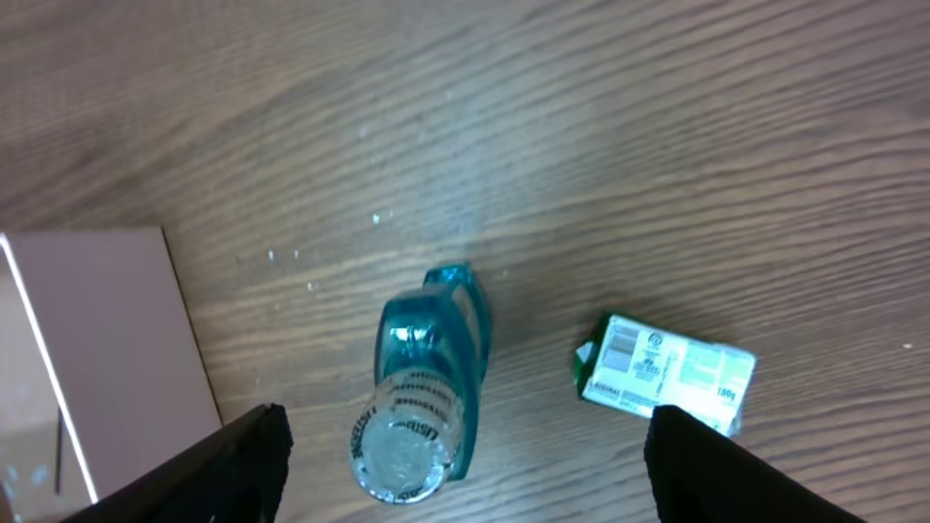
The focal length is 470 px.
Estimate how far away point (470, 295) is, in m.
0.264
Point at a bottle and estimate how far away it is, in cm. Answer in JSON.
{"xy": [414, 430], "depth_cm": 13.2}
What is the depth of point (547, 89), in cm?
28.6
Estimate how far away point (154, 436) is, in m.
0.265
